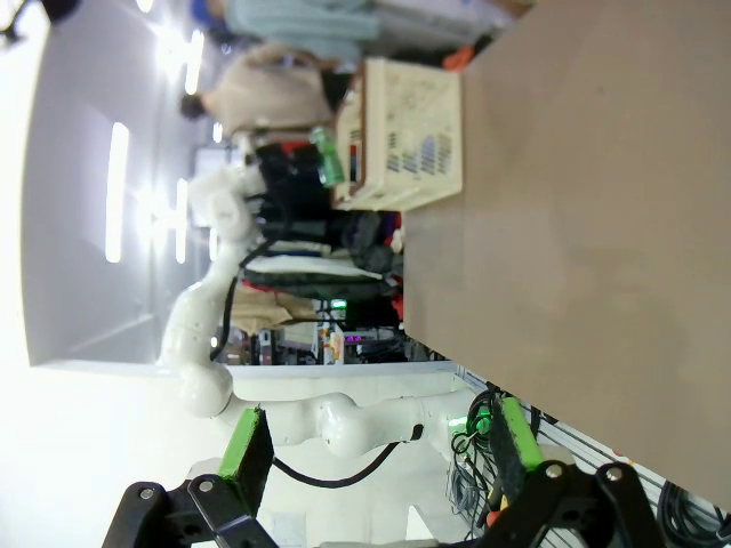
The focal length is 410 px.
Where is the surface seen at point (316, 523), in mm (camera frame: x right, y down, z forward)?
(-236, 1048, 1598)

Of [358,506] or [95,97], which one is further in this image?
[95,97]

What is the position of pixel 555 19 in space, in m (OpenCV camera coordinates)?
(0.258, -0.368, 0.460)

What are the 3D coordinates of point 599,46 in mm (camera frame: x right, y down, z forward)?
(274, -285, 390)

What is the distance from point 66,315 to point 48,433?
2.135 ft

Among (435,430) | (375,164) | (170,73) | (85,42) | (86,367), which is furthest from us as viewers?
(170,73)

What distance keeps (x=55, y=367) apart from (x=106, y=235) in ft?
3.512

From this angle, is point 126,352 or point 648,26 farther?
point 126,352

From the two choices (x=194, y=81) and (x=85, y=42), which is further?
(x=194, y=81)

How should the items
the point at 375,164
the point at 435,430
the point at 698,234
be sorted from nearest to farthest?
the point at 698,234
the point at 375,164
the point at 435,430

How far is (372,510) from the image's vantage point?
1671mm

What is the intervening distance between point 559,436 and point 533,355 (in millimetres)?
205

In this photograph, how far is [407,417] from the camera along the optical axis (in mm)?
902

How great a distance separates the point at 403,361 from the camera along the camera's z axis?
274.6 cm

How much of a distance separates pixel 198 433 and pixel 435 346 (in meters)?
1.143

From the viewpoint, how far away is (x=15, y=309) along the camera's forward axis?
1.341 meters

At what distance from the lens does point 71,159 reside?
182.1 cm

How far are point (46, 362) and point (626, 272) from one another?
216.6cm

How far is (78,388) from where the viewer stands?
4.621 ft

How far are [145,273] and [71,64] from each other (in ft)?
5.303

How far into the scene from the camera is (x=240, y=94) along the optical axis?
197.7 cm

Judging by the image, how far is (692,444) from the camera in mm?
281

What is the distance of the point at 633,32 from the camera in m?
0.331
